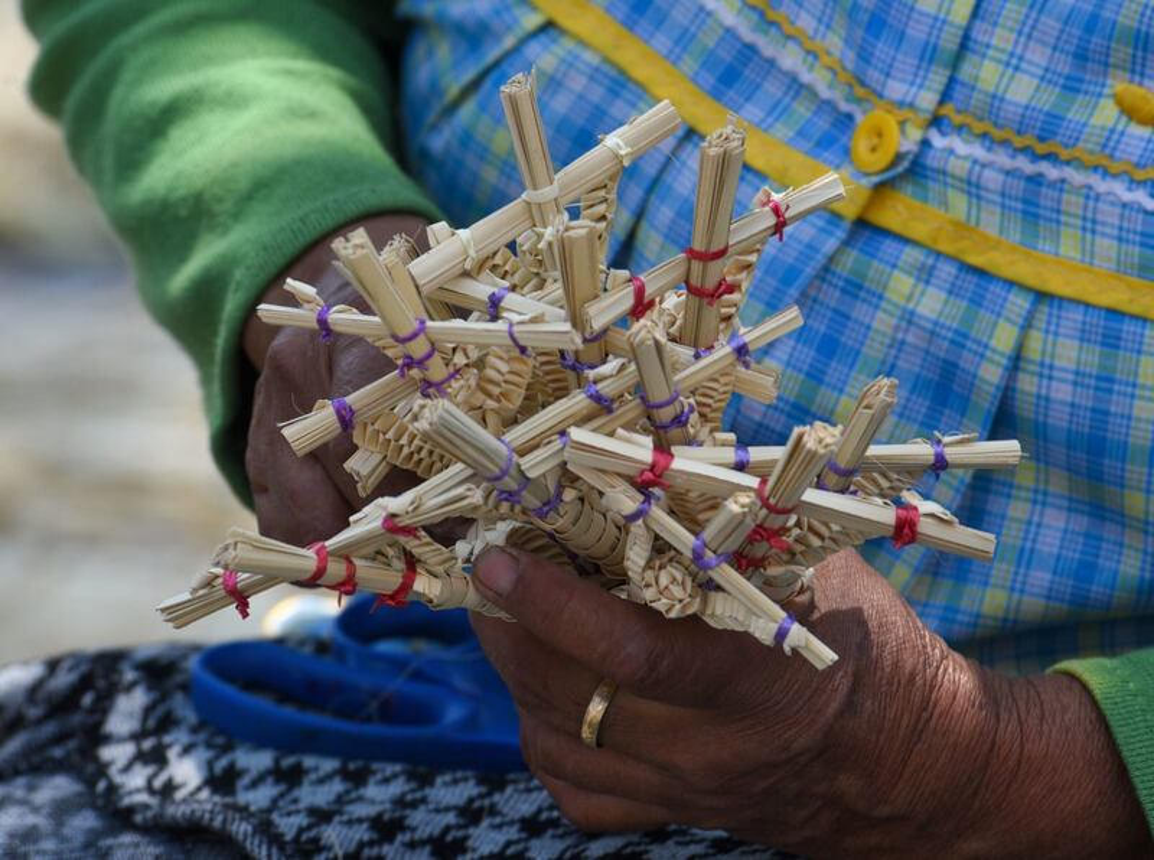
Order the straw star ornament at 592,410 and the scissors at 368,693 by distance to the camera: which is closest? The straw star ornament
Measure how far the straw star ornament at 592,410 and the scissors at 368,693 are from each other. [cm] 18 centimeters
